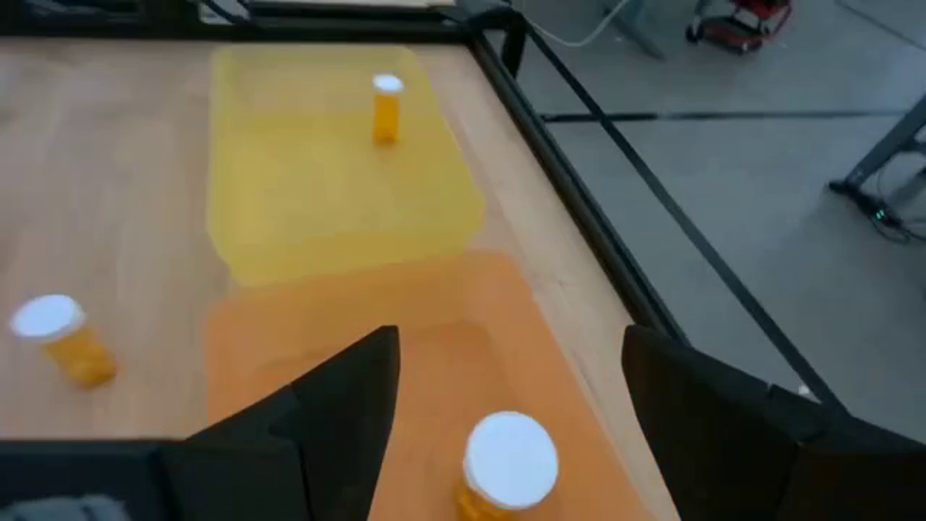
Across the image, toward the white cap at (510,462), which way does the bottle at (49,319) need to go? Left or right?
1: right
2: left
1
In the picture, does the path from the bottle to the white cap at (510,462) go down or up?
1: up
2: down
2
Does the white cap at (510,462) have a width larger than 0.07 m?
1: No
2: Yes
1
